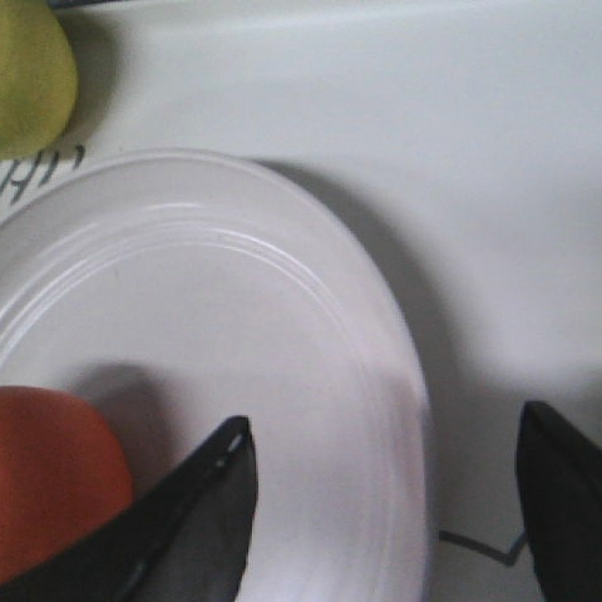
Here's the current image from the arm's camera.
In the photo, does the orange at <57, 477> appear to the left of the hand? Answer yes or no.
yes
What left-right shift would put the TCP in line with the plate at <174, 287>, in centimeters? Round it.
left 7 cm
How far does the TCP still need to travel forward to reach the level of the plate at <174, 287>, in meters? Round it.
0.10 m
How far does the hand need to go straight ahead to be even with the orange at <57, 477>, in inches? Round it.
1 in
